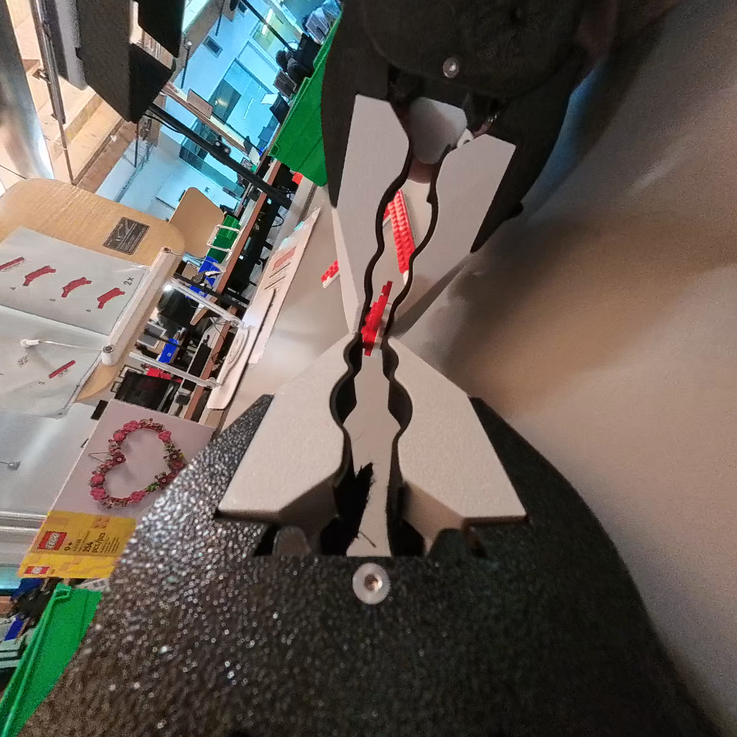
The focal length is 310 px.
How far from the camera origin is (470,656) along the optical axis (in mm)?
42

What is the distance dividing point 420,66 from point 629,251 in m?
0.103

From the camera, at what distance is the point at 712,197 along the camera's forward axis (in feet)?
0.344

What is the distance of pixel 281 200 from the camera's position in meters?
0.787

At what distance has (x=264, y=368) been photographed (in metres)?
0.419

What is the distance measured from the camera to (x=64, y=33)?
466mm

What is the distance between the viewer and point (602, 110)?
0.154m

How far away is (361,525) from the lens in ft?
0.555

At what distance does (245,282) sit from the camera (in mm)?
1852

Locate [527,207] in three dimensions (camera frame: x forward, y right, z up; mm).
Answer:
(168, 86, 87)

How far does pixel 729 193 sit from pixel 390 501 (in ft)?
0.575

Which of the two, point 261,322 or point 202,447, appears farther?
point 261,322

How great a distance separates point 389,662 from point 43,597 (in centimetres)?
478.1

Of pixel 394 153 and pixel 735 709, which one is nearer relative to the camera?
pixel 735 709

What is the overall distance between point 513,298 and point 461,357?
0.124 ft

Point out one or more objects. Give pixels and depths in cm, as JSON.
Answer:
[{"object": "long red studded strip", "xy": [400, 231], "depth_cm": 25.5}, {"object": "wooden stand", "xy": [71, 215], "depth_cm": 47.9}, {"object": "open instruction booklet", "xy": [68, 287], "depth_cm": 43.2}, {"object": "assembly", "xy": [375, 319], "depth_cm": 14.1}]

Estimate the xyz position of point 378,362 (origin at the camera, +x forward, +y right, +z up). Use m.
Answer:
(0.219, 0.007, 0.004)

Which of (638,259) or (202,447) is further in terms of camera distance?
(202,447)
